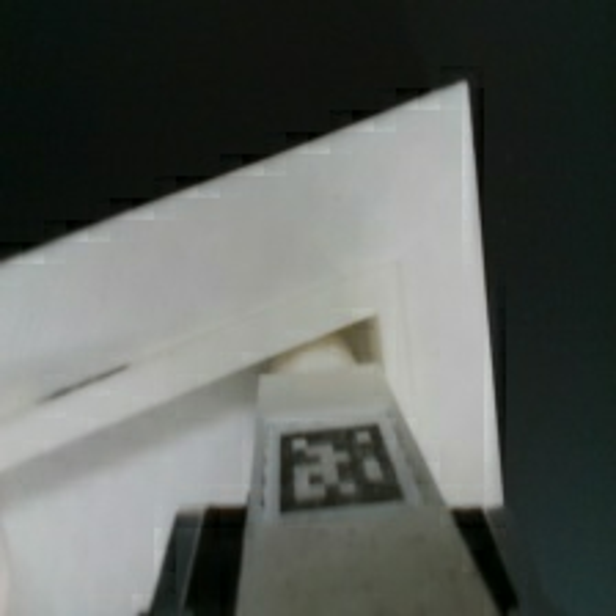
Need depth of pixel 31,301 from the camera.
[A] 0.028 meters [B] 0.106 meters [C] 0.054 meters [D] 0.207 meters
[B] 0.106 meters

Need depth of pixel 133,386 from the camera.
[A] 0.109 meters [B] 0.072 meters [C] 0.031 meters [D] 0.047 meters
[A] 0.109 meters

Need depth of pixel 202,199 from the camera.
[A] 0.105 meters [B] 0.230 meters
[A] 0.105 meters

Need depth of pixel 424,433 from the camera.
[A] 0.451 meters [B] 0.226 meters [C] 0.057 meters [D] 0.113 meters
[D] 0.113 meters

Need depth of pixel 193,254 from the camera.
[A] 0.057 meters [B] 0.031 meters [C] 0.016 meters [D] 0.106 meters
[D] 0.106 meters

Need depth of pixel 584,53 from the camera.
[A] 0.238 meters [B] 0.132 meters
[B] 0.132 meters

